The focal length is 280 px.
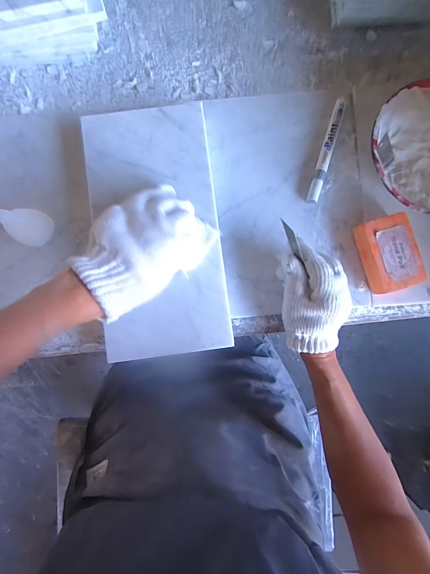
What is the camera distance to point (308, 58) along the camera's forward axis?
15.96 inches

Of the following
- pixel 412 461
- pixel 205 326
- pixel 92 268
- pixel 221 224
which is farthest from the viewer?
pixel 412 461

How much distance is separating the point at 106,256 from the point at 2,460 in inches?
56.07

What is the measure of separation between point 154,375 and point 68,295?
0.26m

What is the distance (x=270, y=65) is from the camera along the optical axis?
0.40 meters

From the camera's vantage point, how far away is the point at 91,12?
36.5cm

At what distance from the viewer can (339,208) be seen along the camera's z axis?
0.38 meters

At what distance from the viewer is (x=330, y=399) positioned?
13.11 inches

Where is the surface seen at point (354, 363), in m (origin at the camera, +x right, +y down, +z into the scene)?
(0.579, 0.319, 1.163)

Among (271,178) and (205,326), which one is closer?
(205,326)

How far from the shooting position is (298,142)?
382mm

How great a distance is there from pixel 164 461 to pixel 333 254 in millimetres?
333

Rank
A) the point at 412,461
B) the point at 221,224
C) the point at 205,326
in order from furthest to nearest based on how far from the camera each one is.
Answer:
the point at 412,461 > the point at 221,224 > the point at 205,326

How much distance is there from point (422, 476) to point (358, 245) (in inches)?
47.28

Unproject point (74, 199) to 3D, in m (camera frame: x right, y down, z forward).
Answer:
(-0.200, -0.124, 0.398)

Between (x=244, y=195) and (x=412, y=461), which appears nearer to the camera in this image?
(x=244, y=195)

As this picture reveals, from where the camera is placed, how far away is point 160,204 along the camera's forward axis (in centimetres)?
27.7

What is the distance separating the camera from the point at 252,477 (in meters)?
0.31

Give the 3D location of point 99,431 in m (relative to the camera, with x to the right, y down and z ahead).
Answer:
(-0.178, 0.222, 0.432)

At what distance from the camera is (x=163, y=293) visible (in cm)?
33.1

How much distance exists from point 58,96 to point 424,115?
19.11 inches

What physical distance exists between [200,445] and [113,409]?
18.3 cm

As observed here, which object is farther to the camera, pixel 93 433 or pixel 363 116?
pixel 93 433
